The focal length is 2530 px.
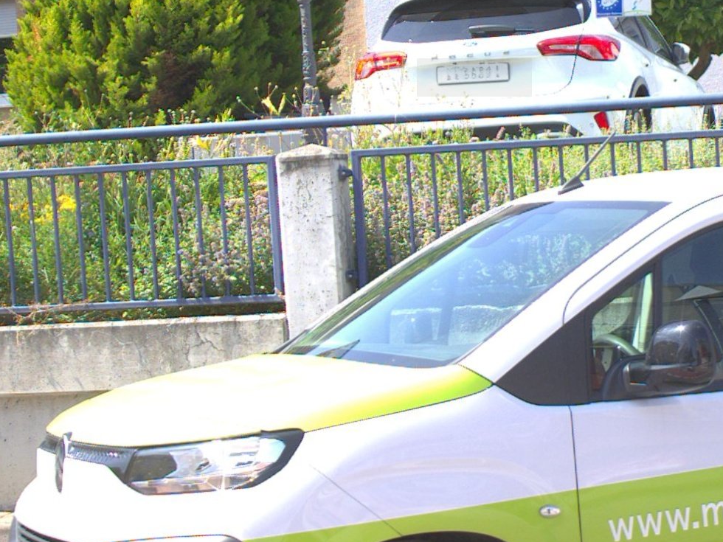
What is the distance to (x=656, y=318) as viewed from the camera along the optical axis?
282 inches

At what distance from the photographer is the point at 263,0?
28.8 metres

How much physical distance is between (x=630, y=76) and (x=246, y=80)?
13.8 m

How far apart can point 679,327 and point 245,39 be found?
21.7 m

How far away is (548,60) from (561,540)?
845 cm

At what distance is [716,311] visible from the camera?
7261mm

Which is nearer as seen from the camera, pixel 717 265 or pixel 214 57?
pixel 717 265

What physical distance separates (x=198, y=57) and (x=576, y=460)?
2203cm

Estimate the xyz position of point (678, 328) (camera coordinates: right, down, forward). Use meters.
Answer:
(0.92, 0.17, 7.33)

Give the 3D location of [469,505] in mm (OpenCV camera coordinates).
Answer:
(297, 642, 6942)

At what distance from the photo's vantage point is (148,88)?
1130 inches

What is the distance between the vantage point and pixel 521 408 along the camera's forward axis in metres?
7.05

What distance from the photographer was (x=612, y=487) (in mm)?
7077

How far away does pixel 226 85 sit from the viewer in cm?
2866

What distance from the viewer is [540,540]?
699 cm

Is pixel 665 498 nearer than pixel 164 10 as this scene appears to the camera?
Yes

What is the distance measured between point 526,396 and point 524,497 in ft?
0.91

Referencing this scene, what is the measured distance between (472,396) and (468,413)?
0.21 ft

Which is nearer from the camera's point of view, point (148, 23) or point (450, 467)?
point (450, 467)

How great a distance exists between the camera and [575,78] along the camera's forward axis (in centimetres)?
1520

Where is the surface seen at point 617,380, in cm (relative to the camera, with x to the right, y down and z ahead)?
(72, 31, 712)
